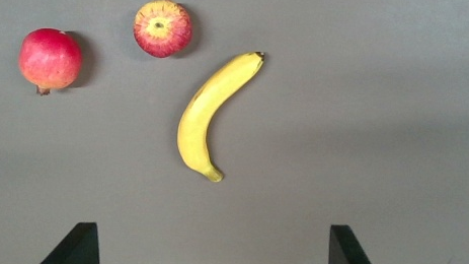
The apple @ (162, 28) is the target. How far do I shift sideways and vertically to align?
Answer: left 0.083 m; up 0.117 m
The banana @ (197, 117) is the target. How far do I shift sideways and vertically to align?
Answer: left 0.045 m; up 0.004 m
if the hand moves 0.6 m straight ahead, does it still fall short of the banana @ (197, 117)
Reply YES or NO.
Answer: NO
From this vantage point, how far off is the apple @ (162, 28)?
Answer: 0.484 m
